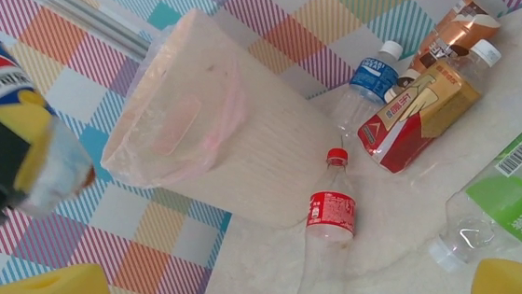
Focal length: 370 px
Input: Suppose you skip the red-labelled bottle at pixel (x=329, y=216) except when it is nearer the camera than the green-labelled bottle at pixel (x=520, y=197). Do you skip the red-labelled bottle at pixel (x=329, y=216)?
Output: yes
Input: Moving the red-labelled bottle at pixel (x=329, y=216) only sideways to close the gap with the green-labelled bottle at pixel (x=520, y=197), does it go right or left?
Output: right
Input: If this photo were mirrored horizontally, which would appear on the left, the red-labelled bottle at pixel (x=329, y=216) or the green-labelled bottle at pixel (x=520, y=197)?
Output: the green-labelled bottle
